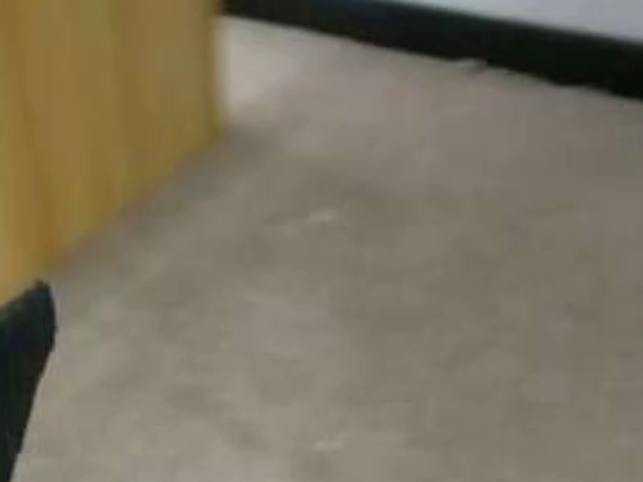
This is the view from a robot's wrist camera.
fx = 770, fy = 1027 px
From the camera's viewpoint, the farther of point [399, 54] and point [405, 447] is point [399, 54].
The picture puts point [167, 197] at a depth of 72 cm.
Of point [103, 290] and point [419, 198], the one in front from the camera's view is point [103, 290].
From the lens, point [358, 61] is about 96 cm away.
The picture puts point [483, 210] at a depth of 69 cm.
